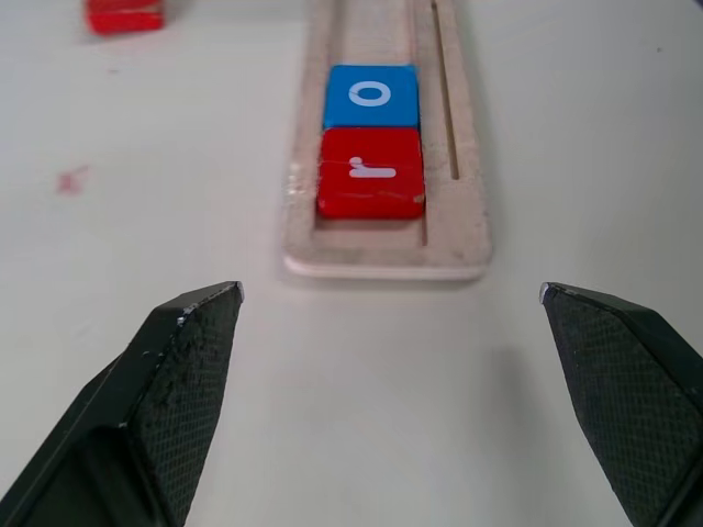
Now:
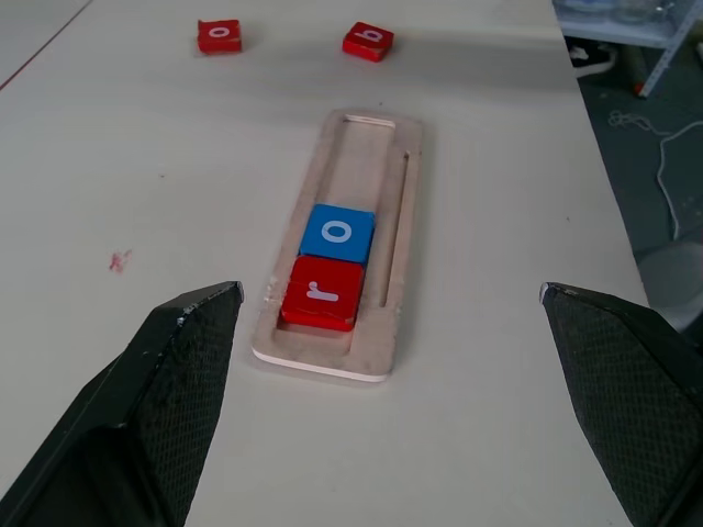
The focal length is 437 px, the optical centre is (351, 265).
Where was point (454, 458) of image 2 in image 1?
hidden
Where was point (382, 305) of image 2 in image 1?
[456, 177]
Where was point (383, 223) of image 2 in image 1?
[428, 79]
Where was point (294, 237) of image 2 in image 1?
[313, 111]
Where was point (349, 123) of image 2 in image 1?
out of view
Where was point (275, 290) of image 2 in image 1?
[301, 179]
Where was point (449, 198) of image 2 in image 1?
[502, 44]
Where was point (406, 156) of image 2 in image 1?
[434, 4]
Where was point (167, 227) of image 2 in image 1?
[132, 126]
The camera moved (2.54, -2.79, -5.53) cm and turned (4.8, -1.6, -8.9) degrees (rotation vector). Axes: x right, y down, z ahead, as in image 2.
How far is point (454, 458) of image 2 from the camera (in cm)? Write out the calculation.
Match in image 1: hidden, so can't triangulate
Depth by eye: about 15.9 cm
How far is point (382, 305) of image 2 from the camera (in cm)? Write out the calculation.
Match in image 1: (456, 177)
Lens distortion: small
Without the rotation = (456, 177) rotated by (-4.8, 1.6, 8.9) degrees = (477, 232)
Shift in x = 477 - 382 = 95 px
Pixels from centre = 477 - 351 = 126 px
Depth = (focal length * move right - pixels from centre * move ahead) / shift = (437 * 2.54 - 126 * (-5.53)) / 95 = (1109.98 - (-696.78)) / 95 = 1806.76 / 95 = 19.0 cm
